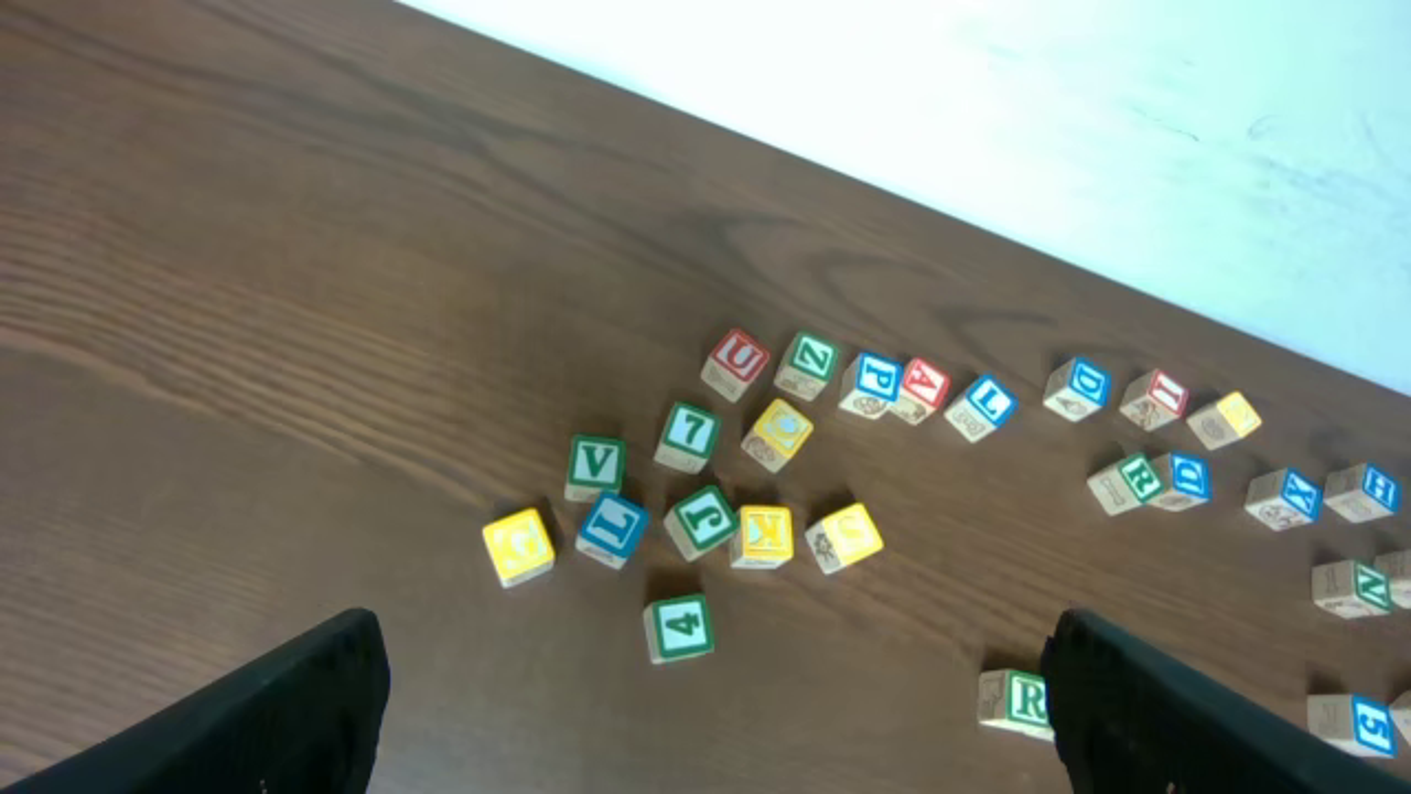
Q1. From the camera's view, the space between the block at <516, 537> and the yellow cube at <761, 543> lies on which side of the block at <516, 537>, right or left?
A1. right

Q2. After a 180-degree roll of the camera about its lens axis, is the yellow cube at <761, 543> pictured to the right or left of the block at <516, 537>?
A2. left

